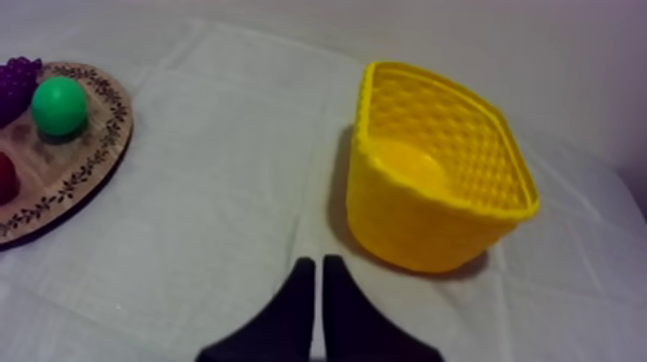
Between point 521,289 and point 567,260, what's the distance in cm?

about 12.4 cm

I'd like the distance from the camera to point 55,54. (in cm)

about 44.0 cm

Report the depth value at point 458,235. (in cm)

about 29.9 cm

